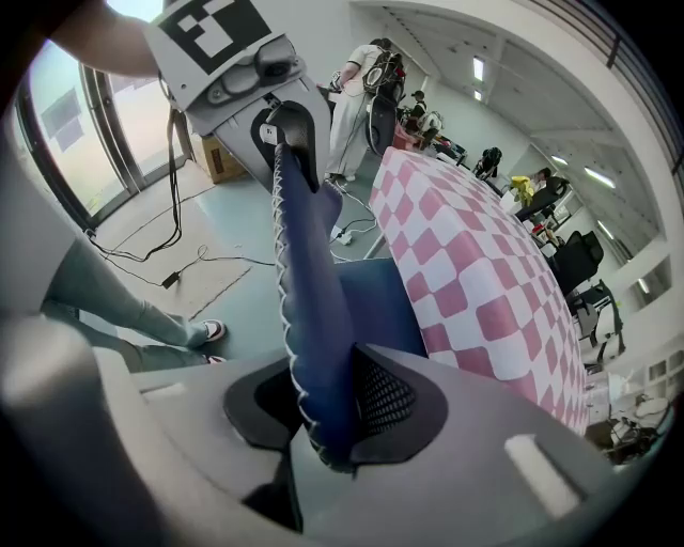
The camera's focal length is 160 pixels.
- Which is farther out, the spot at (x=261, y=175) or the spot at (x=401, y=147)?
[1] the spot at (x=261, y=175)
[2] the spot at (x=401, y=147)
- 2
- Which is farther out, the spot at (x=452, y=211) or the spot at (x=344, y=234)?
[1] the spot at (x=452, y=211)
[2] the spot at (x=344, y=234)
- 2
- Which is farther out, the spot at (x=196, y=316) or the spot at (x=250, y=192)?
[1] the spot at (x=250, y=192)
[2] the spot at (x=196, y=316)
- 1
- How far away from the viewer does the spot at (x=442, y=134) sit?
[1] 910.3 cm
[2] 440.2 cm
- 2
- How far off is the spot at (x=344, y=234) from the spot at (x=261, y=175)?
[1] 108.0 cm
[2] 159.8 cm
[3] 73.0 cm
[4] 236.4 cm
- 1
